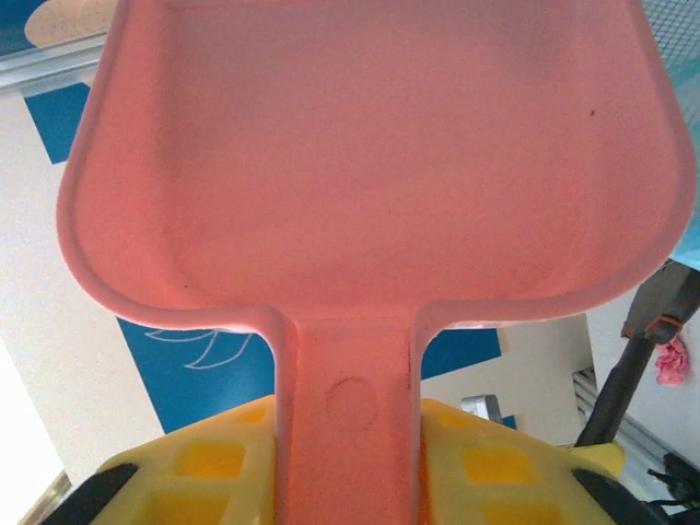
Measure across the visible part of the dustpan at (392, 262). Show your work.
Physical size ≈ 11.5 cm
Opposite edges: (67, 262), (661, 262)
Size in the image = 661 - 67 = 594 px
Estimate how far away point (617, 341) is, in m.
0.64
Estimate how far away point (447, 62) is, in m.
0.12
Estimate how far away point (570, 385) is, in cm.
80.3
